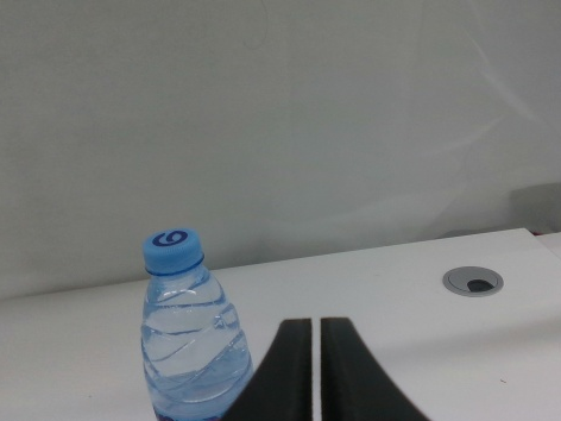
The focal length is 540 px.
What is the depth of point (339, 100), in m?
0.570
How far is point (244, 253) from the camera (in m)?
0.627
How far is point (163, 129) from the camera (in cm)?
55.5
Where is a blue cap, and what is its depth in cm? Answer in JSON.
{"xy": [174, 255], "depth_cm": 27.4}
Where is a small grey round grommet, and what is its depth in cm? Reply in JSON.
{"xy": [472, 281], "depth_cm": 53.0}
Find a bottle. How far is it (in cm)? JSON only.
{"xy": [197, 360], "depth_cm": 28.8}
